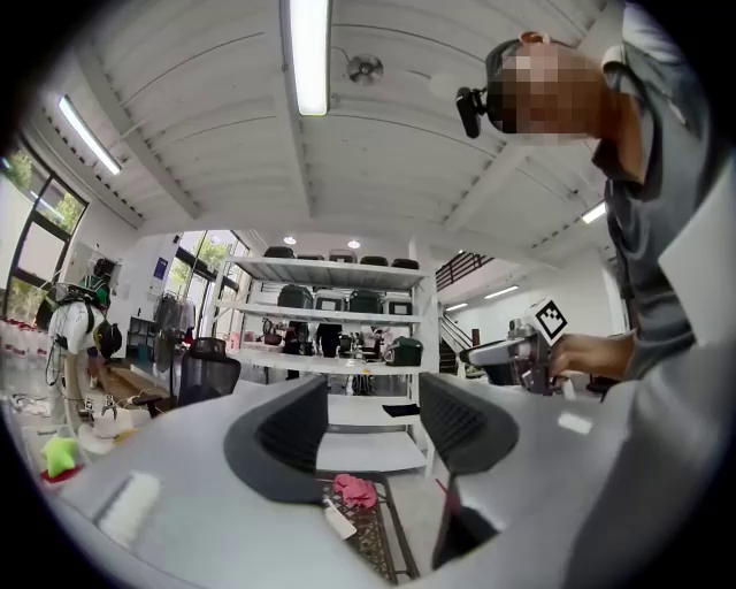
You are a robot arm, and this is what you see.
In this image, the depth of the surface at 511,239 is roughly 2.51 metres.
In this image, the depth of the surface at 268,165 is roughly 1.46 metres.
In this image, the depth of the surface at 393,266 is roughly 1.78 metres.
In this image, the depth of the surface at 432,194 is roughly 1.89 metres.
